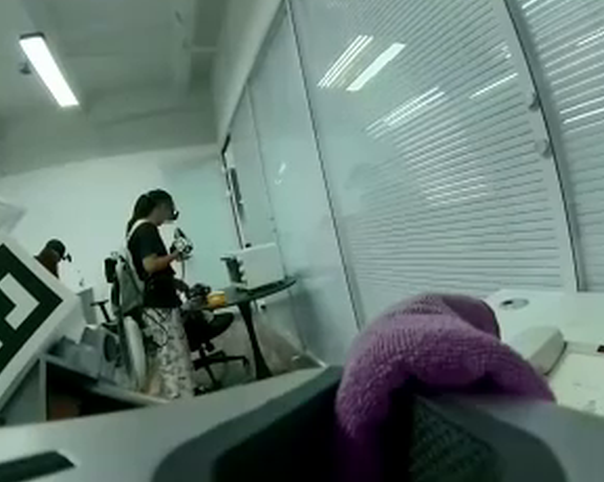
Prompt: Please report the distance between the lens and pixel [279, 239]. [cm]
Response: ~257.2 cm

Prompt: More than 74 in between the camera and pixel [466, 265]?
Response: no

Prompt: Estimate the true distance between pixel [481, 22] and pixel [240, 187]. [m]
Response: ~3.329 m

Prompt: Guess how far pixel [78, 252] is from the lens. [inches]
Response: ~153.0 in

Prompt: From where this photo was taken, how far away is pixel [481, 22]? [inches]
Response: ~22.8 in

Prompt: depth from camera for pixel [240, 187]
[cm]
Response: ~370.3 cm

